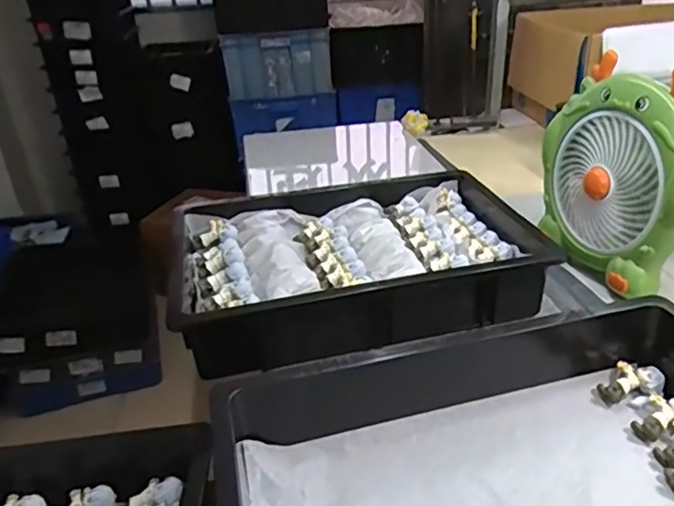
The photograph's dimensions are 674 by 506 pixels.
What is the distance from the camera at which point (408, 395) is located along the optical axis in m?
0.518

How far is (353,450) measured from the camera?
1.676 ft

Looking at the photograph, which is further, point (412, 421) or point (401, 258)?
point (401, 258)

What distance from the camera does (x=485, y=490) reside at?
46.4 centimetres

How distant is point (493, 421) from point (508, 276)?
170 mm

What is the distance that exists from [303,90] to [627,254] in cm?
206.5

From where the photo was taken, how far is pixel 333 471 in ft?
1.612

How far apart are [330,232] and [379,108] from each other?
72.92 inches

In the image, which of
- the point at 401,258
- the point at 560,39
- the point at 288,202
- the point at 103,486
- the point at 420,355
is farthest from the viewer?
the point at 560,39

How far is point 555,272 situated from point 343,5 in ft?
5.923

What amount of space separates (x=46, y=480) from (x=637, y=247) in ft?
2.250

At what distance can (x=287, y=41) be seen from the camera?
2.354 metres

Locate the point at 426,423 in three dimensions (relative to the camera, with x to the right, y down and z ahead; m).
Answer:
(0.081, 0.154, 0.525)

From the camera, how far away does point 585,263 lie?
776 mm

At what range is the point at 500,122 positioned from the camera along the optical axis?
1.356 m

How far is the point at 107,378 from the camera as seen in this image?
2.190 metres

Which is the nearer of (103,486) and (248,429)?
(248,429)

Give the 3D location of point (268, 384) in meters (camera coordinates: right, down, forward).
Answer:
(-0.055, 0.106, 0.478)

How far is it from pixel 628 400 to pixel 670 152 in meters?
0.268

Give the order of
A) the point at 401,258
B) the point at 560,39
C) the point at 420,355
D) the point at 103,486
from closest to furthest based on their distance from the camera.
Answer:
the point at 420,355, the point at 103,486, the point at 401,258, the point at 560,39

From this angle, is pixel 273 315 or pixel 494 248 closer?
pixel 273 315

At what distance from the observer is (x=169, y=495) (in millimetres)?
576

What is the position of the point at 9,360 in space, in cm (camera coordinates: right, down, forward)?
(-114.8, 37.9, 216.0)
